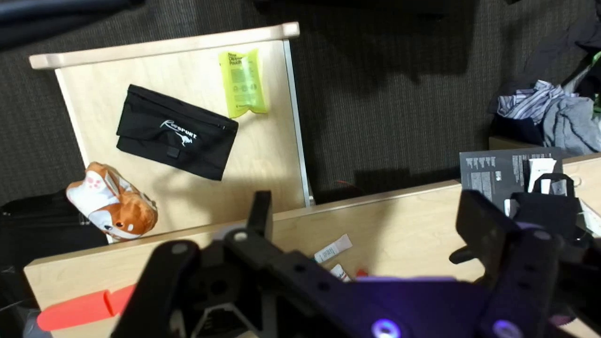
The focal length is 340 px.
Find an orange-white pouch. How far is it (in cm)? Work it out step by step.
Location: (115, 202)
Edge pixels: (83, 179), (146, 232)
Apparent size = sqrt((146 - 83)^2 + (232 - 179)^2) = 82 px
Real size ≈ 12.2 cm
Distance from the camera = focal length * real size / apparent size = 340 * 12.2 / 82 = 50.6 cm
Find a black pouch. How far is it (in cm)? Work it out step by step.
Location: (175, 131)
Edge pixels: (120, 115), (230, 151)
Apparent size = sqrt((230 - 120)^2 + (151 - 115)^2) = 116 px
Real size ≈ 16.8 cm
Distance from the camera = focal length * real size / apparent size = 340 * 16.8 / 116 = 49.2 cm
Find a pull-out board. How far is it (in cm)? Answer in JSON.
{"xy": [268, 159], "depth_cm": 56.7}
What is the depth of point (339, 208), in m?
0.525
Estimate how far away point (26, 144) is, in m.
1.184
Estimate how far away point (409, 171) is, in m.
1.295
